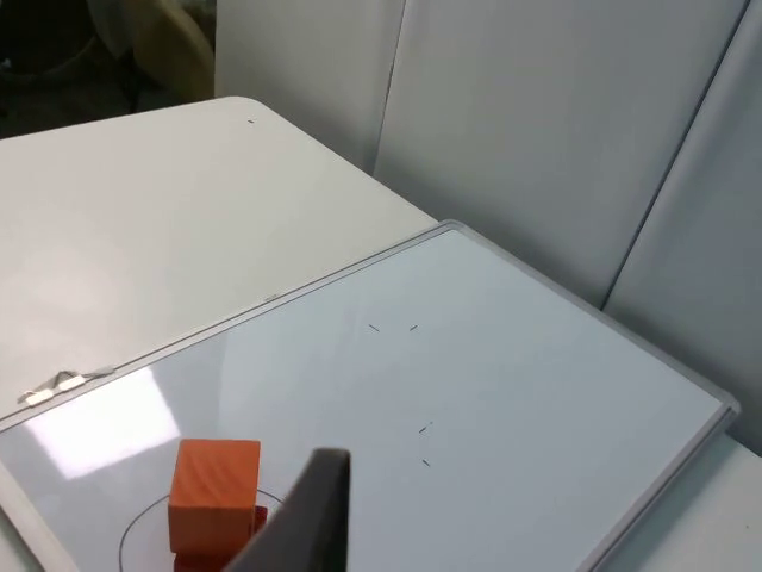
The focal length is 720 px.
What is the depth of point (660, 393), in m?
0.727
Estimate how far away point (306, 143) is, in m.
1.028
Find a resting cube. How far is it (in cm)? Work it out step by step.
Pixel: (212, 495)
Endpoints: (169, 495), (255, 500)
Apparent span = sqrt((255 - 169)^2 + (500 - 495)^2) = 86 px
Actual span: about 4.9 cm
Depth = focal length * actual span / apparent span = 720 * 4.9 / 86 = 41.0 cm
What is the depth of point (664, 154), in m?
0.730
